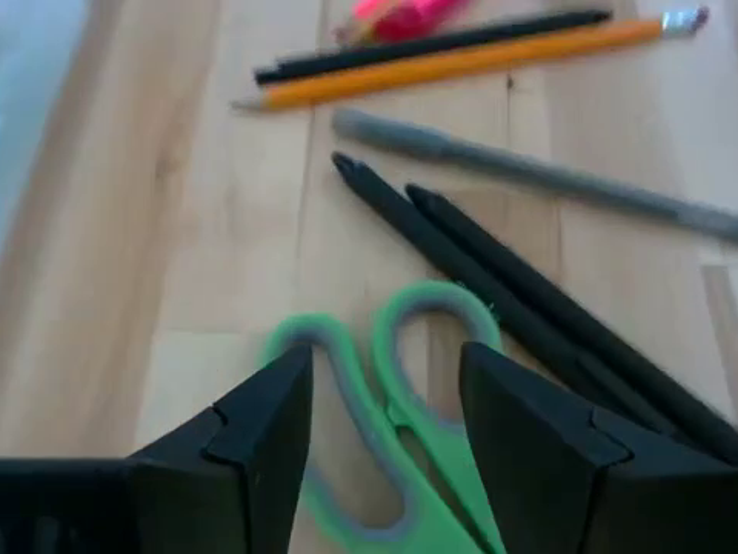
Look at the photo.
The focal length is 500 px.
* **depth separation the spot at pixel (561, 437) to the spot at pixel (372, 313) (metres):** 0.096
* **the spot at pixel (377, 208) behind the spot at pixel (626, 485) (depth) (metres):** 0.120
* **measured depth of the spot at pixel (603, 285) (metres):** 0.168
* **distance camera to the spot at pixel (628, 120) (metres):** 0.195
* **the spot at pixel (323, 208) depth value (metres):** 0.177
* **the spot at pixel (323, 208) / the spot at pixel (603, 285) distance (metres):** 0.098
